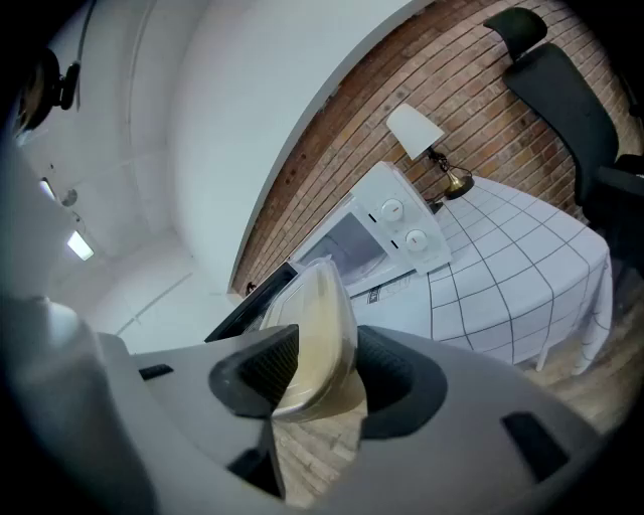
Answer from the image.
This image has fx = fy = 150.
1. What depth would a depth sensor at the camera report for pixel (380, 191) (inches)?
~10.1 inches
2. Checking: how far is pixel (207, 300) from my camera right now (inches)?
~86.7 inches
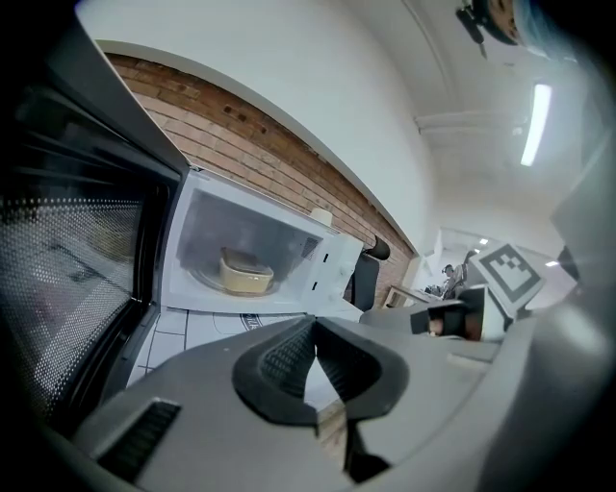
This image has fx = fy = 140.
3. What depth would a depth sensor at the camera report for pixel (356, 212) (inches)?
~44.2 inches
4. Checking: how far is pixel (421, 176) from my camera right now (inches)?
~61.1 inches
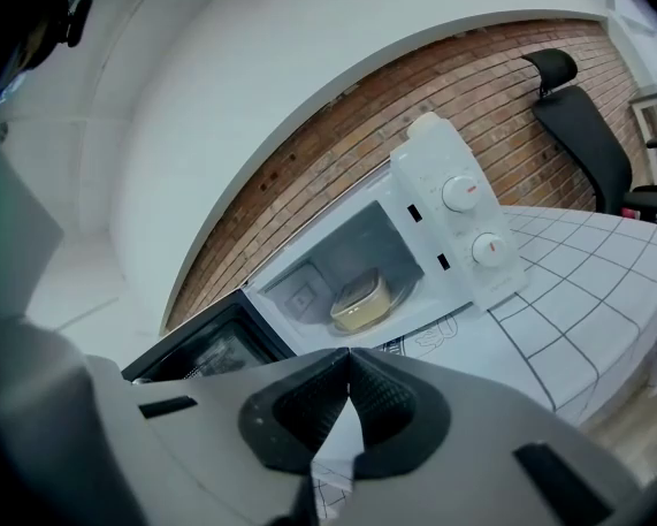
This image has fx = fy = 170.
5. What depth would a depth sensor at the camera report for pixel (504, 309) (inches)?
~6.6 inches
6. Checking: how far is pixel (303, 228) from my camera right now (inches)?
~10.3 inches
